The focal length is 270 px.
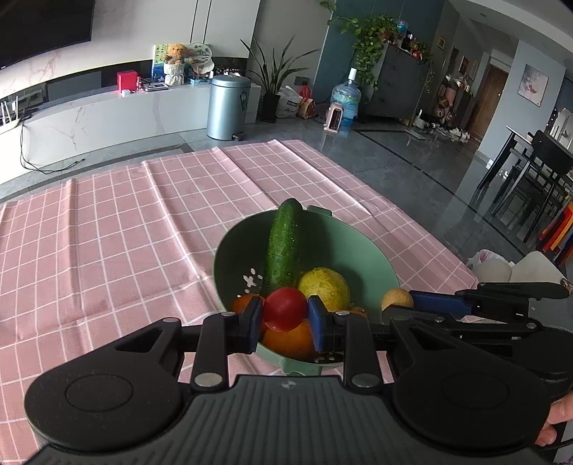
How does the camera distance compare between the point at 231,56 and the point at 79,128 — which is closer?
the point at 79,128

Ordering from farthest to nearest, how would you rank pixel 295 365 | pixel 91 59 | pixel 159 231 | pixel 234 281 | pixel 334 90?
1. pixel 334 90
2. pixel 91 59
3. pixel 159 231
4. pixel 234 281
5. pixel 295 365

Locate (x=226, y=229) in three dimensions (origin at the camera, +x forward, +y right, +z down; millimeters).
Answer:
(396, -92, -15)

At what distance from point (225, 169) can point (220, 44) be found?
64.76 inches

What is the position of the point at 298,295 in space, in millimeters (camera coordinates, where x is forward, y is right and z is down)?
(152, 6, 33)

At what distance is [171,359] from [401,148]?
2682mm

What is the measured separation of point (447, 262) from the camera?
17.72 inches

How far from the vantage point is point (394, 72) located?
92.06 inches

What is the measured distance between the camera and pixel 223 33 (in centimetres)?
145.7

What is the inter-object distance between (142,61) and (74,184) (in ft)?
4.940

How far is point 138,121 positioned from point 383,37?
2.367 metres

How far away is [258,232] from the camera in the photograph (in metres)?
0.313

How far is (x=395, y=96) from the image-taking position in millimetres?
2636

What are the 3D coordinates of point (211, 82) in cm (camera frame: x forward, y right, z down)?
(152.2, -51.4, -105.1)

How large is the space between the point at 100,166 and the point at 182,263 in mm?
1278

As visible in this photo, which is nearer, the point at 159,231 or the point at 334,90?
the point at 159,231

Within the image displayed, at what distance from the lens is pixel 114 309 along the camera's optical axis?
0.838ft

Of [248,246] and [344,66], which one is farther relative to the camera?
[344,66]

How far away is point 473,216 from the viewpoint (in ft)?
5.412

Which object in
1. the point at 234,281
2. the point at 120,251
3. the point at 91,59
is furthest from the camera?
the point at 91,59

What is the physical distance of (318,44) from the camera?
1.976m

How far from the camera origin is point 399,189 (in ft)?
5.258

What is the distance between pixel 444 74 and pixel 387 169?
3601 millimetres
